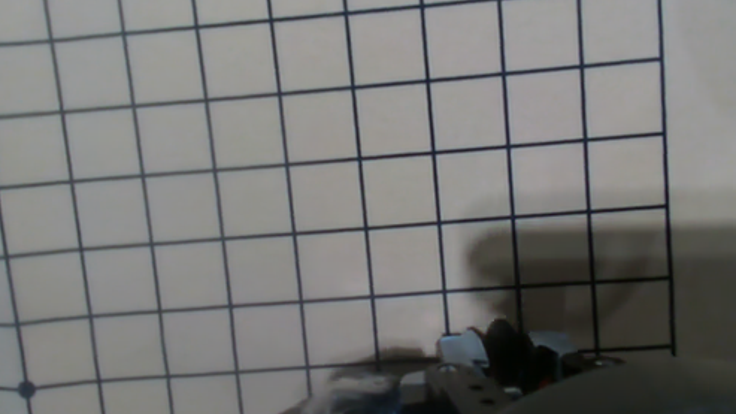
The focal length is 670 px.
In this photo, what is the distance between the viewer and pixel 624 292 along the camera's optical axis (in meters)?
0.216

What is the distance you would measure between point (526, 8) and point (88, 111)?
143 mm

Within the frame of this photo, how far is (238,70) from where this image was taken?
0.216m

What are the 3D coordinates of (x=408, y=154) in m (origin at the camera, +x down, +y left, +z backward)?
(-0.017, -0.013, -0.216)

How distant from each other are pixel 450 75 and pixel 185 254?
0.343 ft

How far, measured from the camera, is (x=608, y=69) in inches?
8.14

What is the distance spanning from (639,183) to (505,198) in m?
0.042

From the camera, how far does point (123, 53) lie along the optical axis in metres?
0.219

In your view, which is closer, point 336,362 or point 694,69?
point 694,69

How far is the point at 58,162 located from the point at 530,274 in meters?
0.158

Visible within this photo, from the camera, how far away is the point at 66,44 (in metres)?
0.220

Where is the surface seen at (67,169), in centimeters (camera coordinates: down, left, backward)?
(-1.2, 9.8, -22.5)

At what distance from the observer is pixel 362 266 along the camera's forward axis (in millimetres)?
222

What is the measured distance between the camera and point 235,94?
218 millimetres

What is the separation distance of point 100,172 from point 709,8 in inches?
7.80

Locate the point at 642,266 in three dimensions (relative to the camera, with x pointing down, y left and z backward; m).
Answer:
(0.019, -0.088, -0.214)

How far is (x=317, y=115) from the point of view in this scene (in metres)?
0.216

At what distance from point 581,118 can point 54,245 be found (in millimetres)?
177

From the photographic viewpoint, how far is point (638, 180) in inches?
8.30
